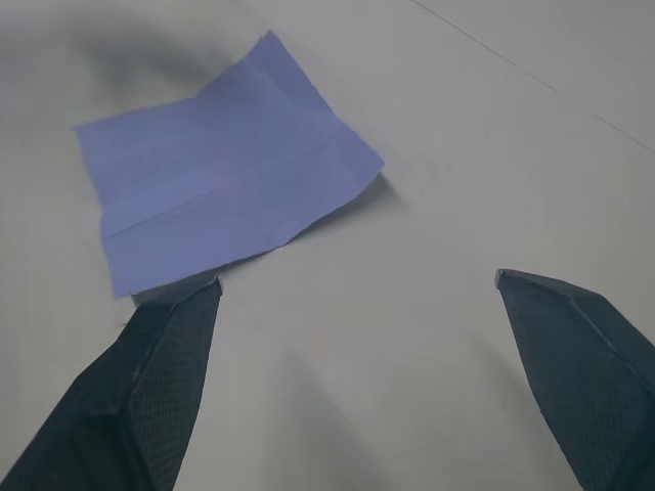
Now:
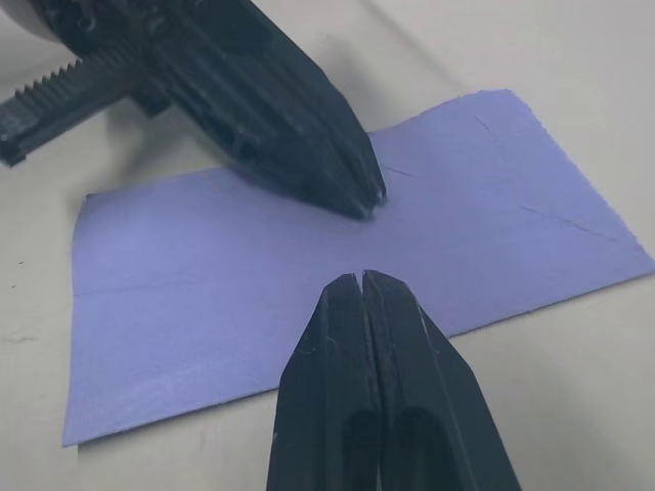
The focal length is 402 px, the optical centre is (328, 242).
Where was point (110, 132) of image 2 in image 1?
[94, 106]
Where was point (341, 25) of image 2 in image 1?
[215, 31]
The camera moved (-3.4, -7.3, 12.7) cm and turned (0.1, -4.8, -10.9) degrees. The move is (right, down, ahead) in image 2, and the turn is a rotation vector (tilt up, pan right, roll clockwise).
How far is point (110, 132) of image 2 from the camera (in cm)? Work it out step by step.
Match in image 1: (94, 106)
Lens distortion: small
Without the rotation = (94, 106) rotated by (-0.1, 4.8, 10.9) degrees = (165, 75)
Shift in y = 75 - 132 = -57 px
Pixels from centre = 75 - 242 = -167 px
Depth = (focal length * move down - pixels from centre * move ahead) / shift = (402 * (-7.3) - (-167) * 12.7) / (-57) = (-2934.6 - (-2120.9)) / (-57) = -813.7 / (-57) = 14.3 cm
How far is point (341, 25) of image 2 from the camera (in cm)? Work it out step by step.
Match in image 1: (215, 31)
Lens distortion: small
Without the rotation = (215, 31) rotated by (-0.1, 4.8, 10.9) degrees = (291, 21)
Shift in x = 291 - 341 = -50 px
Pixels from centre = 291 - 328 = -37 px
Depth = (focal length * move right - pixels from centre * move ahead) / shift = (402 * (-3.4) - (-37) * 12.7) / (-50) = (-1366.8 - (-469.9)) / (-50) = -896.9 / (-50) = 17.9 cm
